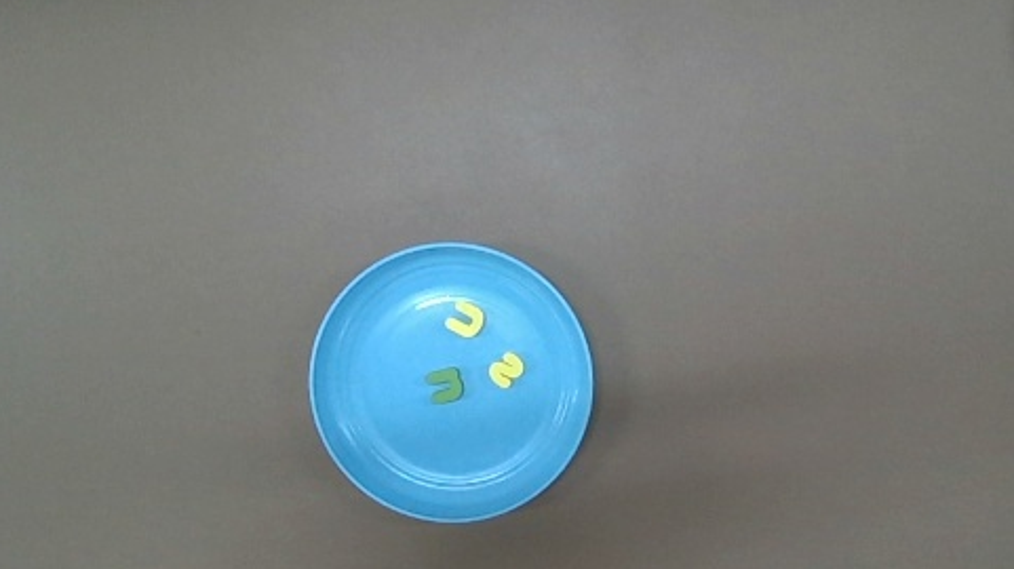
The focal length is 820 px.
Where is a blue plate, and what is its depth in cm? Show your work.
Location: (450, 357)
Opposite edges: (310, 382), (591, 382)
Span in pixels = 591 - 310 = 281 px
Actual span ≈ 19.7 cm
Distance from the camera = focal length · actual span / span in pixels = 820 · 19.7 / 281 = 57.5 cm
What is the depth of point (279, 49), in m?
0.576
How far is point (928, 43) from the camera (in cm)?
57.8
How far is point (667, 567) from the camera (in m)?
0.608
